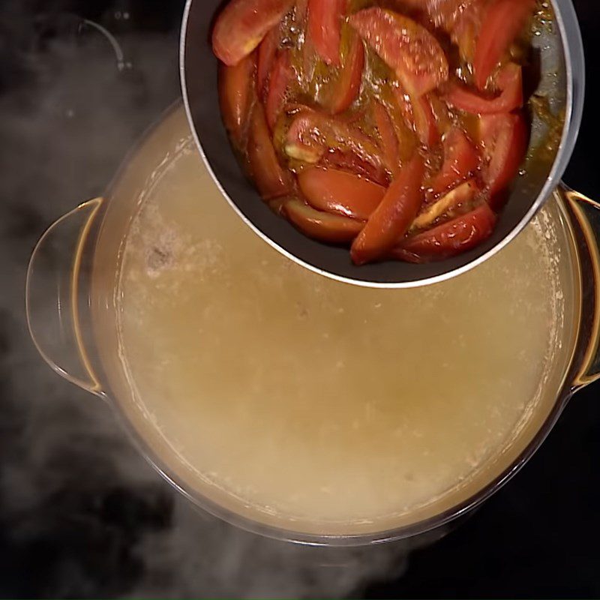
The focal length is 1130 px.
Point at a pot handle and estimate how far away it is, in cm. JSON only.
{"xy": [61, 297], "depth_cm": 59.0}
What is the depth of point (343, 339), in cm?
56.9
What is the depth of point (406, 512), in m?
0.570
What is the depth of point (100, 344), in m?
0.580
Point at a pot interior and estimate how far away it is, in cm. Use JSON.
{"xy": [319, 363], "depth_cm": 57.0}
